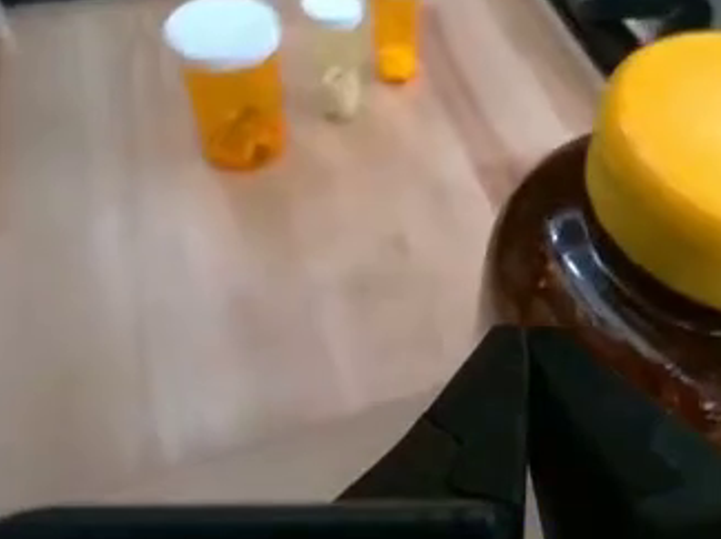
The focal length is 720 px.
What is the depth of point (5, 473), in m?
0.233
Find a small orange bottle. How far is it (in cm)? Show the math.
Position in the image: (220, 27)
Endpoints: (188, 95), (279, 65)
Span in pixels = sqrt((279 - 188)**2 + (95 - 65)**2) = 96 px
True span ~ 4.0 cm
Depth = focal length * true span / span in pixels = 720 * 4.0 / 96 = 30.0 cm
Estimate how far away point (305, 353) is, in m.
0.270
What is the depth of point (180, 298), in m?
0.282
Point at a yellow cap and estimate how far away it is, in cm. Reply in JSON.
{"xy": [704, 196], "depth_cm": 11.4}
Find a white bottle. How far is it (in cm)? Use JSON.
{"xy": [333, 9], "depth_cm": 31.6}
